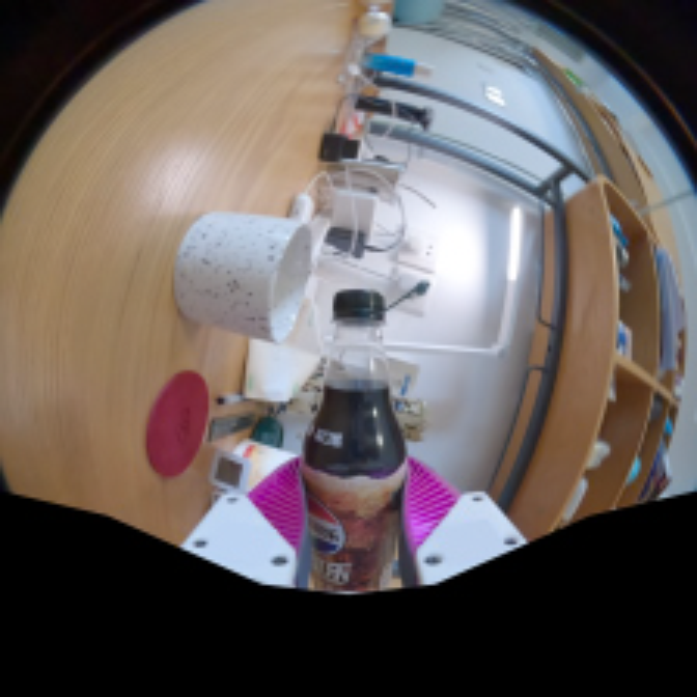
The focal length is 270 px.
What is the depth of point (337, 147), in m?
0.313
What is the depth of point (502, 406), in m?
0.550
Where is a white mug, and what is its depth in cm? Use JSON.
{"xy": [234, 272], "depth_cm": 13.1}
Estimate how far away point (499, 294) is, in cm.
54.4
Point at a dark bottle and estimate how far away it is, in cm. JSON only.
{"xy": [353, 452], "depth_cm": 9.9}
